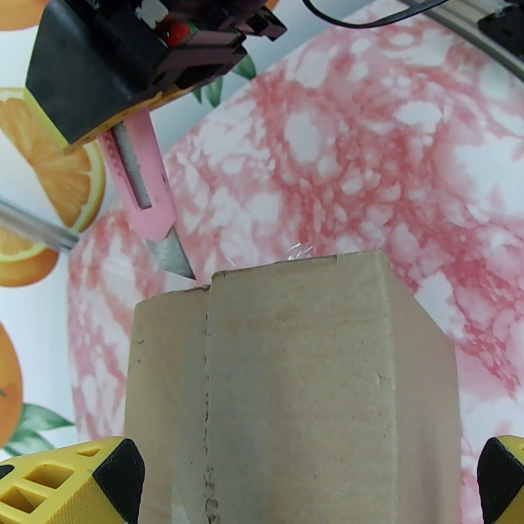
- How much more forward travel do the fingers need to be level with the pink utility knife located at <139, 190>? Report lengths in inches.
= 3.8
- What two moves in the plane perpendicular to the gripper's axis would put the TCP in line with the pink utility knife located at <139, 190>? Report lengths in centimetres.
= left 6.4 / up 4.5
